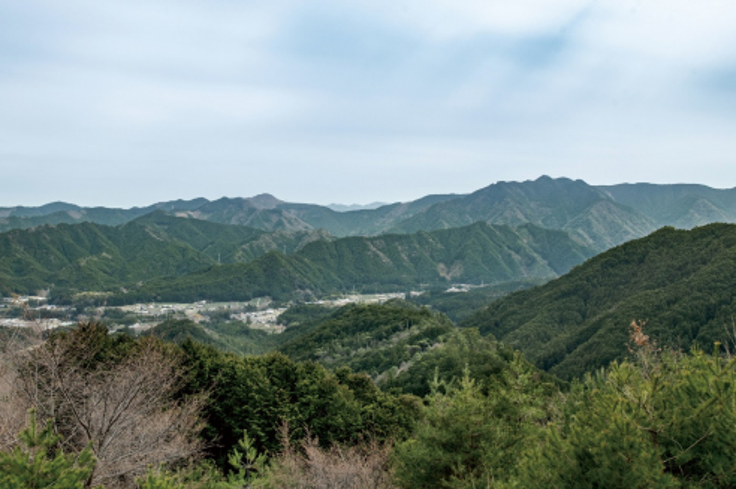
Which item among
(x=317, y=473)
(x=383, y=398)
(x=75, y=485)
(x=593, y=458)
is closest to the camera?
(x=75, y=485)

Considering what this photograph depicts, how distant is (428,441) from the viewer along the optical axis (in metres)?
14.2

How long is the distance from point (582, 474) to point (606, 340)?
82515mm

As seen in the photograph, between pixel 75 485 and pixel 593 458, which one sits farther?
pixel 593 458

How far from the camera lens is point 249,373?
1238 inches

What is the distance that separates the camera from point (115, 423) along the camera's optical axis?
1501 cm

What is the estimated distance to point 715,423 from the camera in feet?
20.3

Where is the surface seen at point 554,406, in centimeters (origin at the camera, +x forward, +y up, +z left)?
(2513, -810, -932)

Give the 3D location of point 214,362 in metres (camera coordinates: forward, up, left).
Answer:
(31.29, -7.41, 9.62)

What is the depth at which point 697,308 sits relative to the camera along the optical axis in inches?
3149

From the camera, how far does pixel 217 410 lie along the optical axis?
2921 centimetres

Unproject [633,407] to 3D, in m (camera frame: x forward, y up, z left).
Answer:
(6.63, -2.15, -3.50)

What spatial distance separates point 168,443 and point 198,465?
8.12 feet

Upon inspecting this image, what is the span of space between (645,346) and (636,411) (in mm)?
4472

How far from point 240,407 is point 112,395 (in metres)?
13.1

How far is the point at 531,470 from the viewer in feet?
24.3

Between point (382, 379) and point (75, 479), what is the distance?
2481 inches

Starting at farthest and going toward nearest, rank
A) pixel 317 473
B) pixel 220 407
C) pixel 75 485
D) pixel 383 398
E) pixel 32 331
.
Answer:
pixel 383 398 → pixel 220 407 → pixel 317 473 → pixel 32 331 → pixel 75 485

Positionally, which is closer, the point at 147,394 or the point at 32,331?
the point at 32,331

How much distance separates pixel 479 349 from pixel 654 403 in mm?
61219

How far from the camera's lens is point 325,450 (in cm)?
2721

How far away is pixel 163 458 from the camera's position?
16.8 meters
